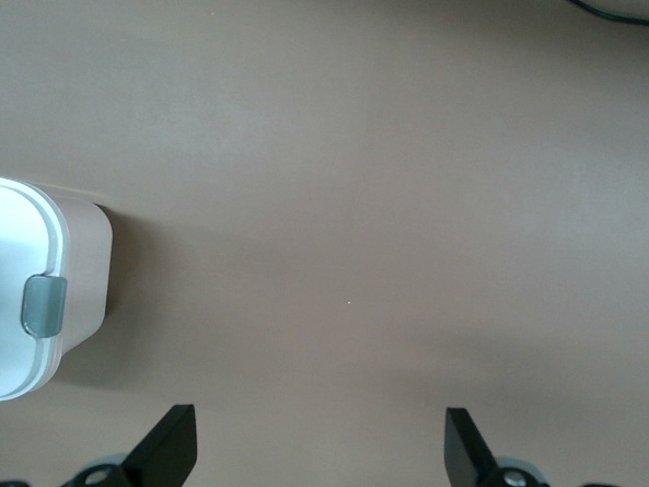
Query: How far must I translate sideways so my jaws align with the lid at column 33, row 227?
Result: 314 mm left
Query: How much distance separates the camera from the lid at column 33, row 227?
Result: 430 mm
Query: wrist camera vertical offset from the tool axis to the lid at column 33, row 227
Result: 67 mm up
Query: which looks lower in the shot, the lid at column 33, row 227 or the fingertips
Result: the fingertips
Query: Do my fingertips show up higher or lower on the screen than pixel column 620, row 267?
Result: lower
